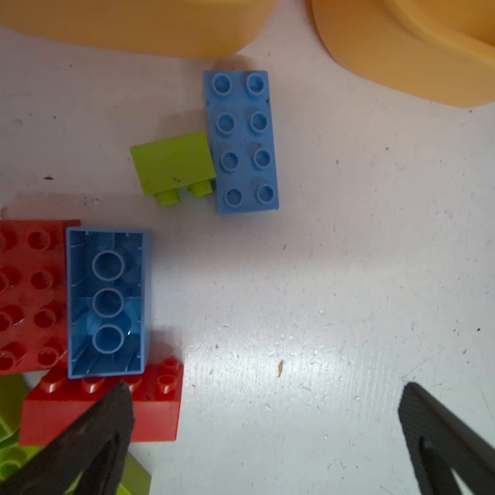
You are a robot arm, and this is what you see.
1. Which sits closer to the frame's left border: the flat red brick near x=17, y=295 or the studs-up blue brick near x=241, y=141?
the flat red brick
2. From the camera's perspective, should a hand pushing the flat red brick near x=17, y=295 sideways away from the gripper start on its left or right side?
right
3. Taking min over x of the image's centre point and the upturned blue brick near x=108, y=300, which would be picked, the centre or the object?
the object
4. In a vertically flipped version of this photo, is the small green brick near x=173, y=165 on the right or left?
left
5. If the arm is centered on the tipped red brick near x=156, y=411 and needs to be centered on the studs-up blue brick near x=241, y=141, does it move left or right in the camera view?
right
